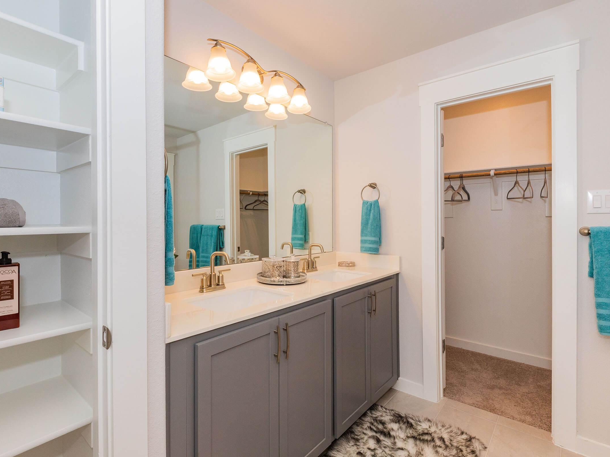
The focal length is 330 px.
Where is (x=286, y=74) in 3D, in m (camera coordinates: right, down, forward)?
(-0.12, -1.01, 2.17)

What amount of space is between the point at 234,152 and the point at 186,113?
0.35 m

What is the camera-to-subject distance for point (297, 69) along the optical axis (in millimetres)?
2369

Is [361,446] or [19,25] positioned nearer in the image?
[19,25]

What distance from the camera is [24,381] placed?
3.81 feet

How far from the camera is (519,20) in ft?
6.41

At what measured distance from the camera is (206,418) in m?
1.14

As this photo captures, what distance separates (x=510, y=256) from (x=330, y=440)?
221 cm

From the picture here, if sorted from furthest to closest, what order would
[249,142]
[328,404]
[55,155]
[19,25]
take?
[249,142] > [328,404] > [55,155] > [19,25]

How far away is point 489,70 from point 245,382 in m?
2.20

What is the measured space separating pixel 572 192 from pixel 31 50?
8.04ft

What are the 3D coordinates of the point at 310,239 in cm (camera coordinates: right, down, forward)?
(4, 9, 251)

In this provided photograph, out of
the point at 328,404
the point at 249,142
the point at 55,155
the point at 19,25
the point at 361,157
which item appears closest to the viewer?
the point at 19,25

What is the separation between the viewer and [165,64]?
1598 millimetres

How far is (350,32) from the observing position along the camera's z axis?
205 centimetres

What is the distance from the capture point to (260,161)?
2.11m

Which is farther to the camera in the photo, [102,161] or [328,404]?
[328,404]

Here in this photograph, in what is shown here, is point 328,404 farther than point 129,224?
Yes

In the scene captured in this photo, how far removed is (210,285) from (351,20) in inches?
67.2

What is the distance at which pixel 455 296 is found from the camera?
320 centimetres

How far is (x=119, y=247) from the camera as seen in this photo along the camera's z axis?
38.2 inches

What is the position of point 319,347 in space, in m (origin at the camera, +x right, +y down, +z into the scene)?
(0.07, 0.59, 1.64)

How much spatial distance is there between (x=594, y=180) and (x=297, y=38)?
186 cm
